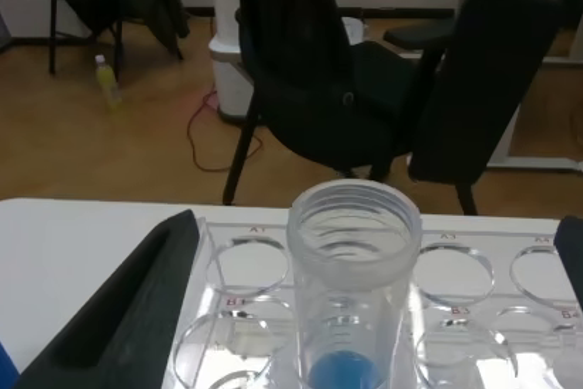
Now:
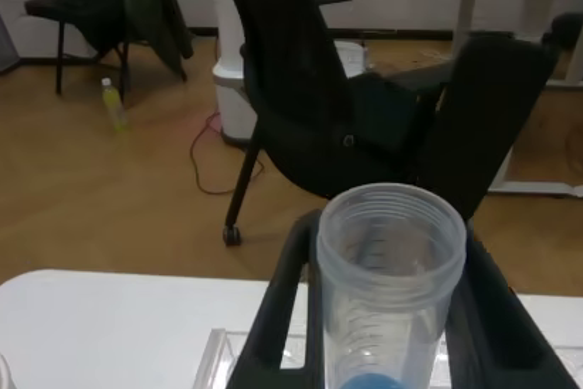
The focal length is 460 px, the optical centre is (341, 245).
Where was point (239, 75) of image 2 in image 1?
[235, 49]
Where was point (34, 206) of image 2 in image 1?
[28, 184]
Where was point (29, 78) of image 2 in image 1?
[21, 58]
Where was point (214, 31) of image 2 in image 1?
[211, 11]
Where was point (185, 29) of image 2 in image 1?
[181, 8]
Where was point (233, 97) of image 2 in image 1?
[230, 72]
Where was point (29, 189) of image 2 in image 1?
[22, 167]
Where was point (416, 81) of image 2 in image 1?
[419, 33]
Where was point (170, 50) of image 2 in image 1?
[166, 28]
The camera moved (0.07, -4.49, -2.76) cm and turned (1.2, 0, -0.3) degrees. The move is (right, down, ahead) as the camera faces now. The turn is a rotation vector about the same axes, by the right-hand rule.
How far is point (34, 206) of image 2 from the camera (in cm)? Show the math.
In image 1: (28, 184)
Lens distortion: small
With the camera's turn undone = (28, 184) rotated by (-1.2, 0, 0.3) degrees = (29, 192)
Disparity in y = 192 − 206 = -14 px
Pixels from centre = 192 − 245 = -53 px
Depth = (focal length × move down − pixels from centre × move ahead) / disparity = (460 × (-4.49) − (-53) × (-2.76)) / (-14) = (-2065.4 − 146.28) / (-14) = -2211.68 / (-14) = 158.0 cm
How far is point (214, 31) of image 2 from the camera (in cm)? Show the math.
In image 1: (211, 11)
Lens distortion: small
With the camera's turn undone = (211, 11) rotated by (-1.2, 0, 0.3) degrees = (214, 22)
Disparity in y = 22 − 31 = -9 px, too small to triangulate
Depth by eye ≈ 288.2 cm
